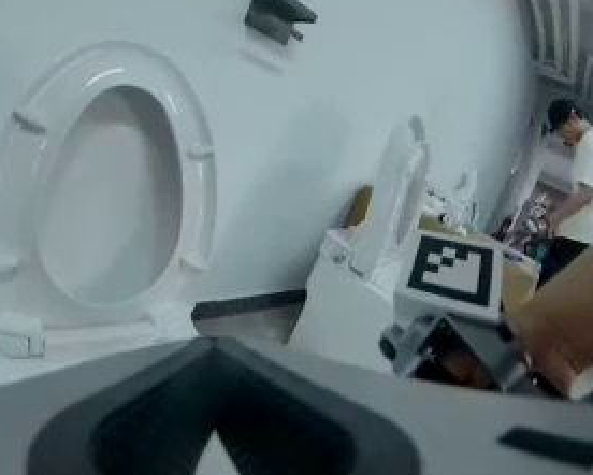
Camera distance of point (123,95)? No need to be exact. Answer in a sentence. I'd say 38 cm.
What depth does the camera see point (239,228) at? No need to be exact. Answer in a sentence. Point (239,228) sits about 114 cm away.
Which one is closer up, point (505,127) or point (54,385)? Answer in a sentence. Point (54,385) is closer.
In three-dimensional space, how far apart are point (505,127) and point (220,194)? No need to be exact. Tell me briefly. Approximately 356 cm.
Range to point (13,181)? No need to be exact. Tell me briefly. About 29 cm from the camera.
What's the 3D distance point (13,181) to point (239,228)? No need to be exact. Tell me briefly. Looks like 86 cm.
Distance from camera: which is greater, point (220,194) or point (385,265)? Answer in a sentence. My answer is point (385,265).
